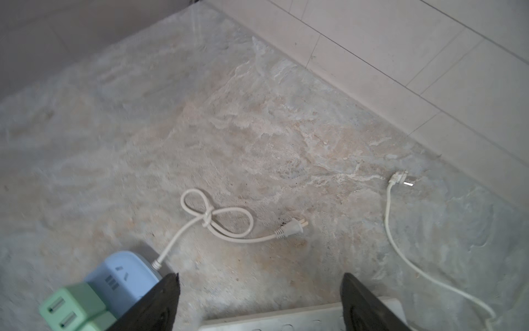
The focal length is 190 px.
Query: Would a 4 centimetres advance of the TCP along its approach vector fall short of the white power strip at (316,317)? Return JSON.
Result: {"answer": true}
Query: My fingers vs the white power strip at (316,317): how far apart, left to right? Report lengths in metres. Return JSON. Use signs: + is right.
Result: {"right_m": 0.083}
